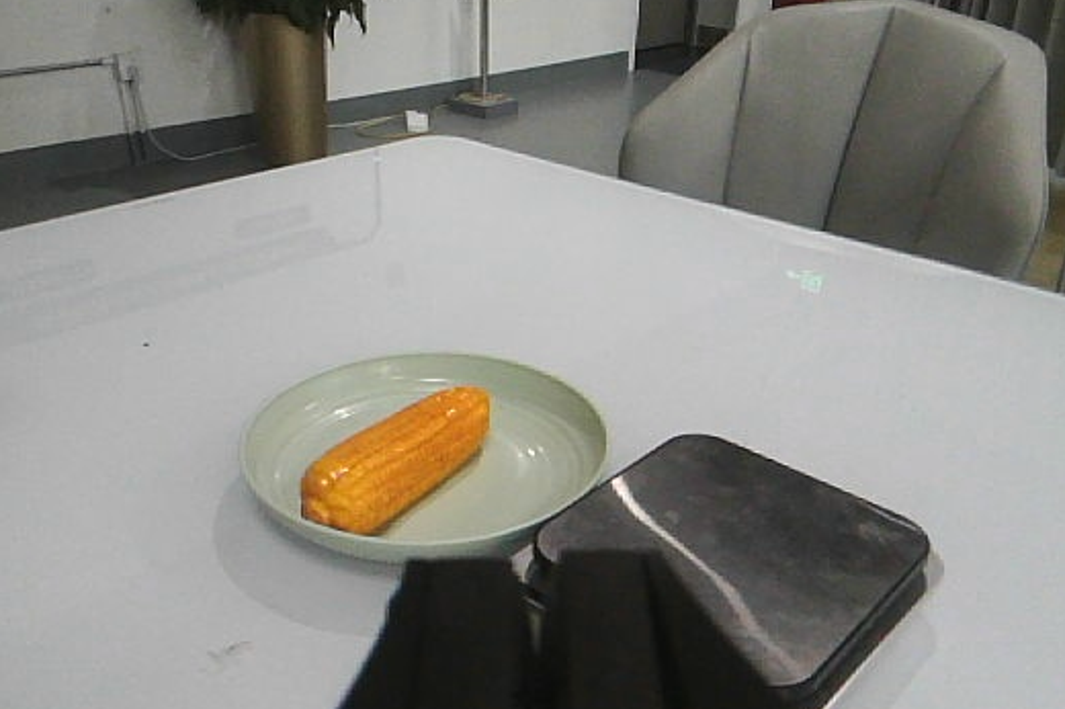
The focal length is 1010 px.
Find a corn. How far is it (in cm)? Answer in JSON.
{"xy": [398, 460], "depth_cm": 49.9}
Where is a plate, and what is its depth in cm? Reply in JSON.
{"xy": [543, 451], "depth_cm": 56.8}
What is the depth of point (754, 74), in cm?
123.1
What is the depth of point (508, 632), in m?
0.097
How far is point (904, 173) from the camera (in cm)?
114.7
